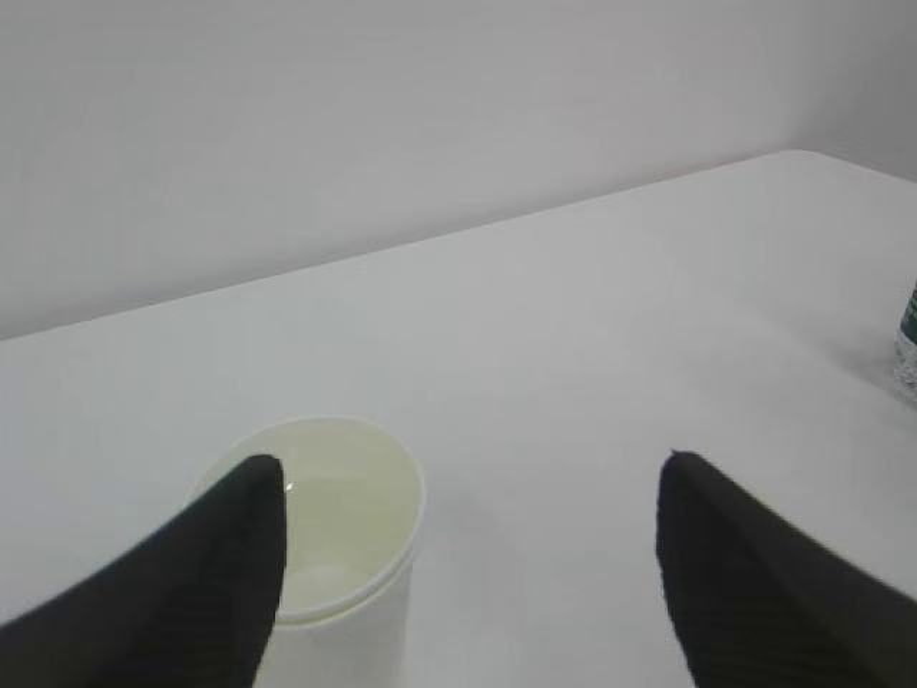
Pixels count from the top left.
Query: lateral delta fingertips to the cup at pixel column 337, row 523
Result: Left by 1.8 in.
Query: The cup at pixel column 337, row 523: how far in front of the fingers, along the direction the hand points?
Result: Roughly 4.2 in.
